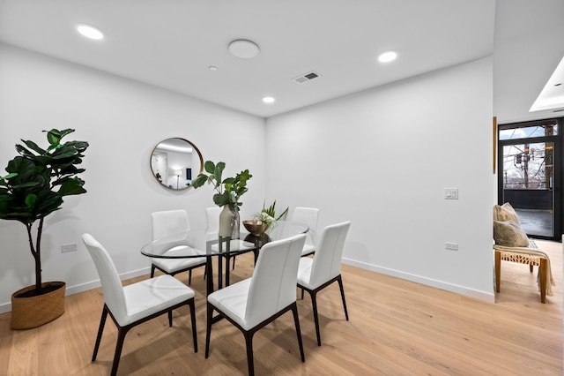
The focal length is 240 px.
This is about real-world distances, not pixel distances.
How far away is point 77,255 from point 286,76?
124 inches

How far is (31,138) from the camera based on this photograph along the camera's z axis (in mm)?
2422

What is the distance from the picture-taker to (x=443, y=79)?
9.06 ft

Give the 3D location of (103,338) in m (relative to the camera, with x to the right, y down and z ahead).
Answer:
(-1.42, 1.19, 1.91)

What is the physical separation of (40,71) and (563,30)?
5087mm

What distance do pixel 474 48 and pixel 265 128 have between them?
329cm

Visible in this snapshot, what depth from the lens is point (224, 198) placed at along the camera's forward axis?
2238 mm

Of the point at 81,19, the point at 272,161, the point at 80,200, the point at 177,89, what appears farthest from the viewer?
the point at 272,161

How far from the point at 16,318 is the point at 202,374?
1757 millimetres

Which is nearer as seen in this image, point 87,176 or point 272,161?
point 87,176

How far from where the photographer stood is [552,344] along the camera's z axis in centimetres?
184

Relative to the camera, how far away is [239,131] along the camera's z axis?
4305 mm

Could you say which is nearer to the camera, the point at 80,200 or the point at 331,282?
the point at 331,282

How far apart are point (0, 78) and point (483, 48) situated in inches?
181

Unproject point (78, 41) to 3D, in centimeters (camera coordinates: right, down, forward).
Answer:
(-189, -135, 224)

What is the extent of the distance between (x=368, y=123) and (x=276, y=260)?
2655 mm

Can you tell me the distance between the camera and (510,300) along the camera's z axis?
2.52 meters

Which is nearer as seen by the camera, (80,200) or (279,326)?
(279,326)

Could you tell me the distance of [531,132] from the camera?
5027mm

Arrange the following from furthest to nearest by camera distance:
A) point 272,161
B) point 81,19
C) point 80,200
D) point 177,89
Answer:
point 272,161
point 177,89
point 80,200
point 81,19

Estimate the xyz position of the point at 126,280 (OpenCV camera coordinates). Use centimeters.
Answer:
(-196, 116, 304)

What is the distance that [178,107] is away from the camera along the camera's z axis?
3471 mm

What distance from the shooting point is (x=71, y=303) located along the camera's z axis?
248cm
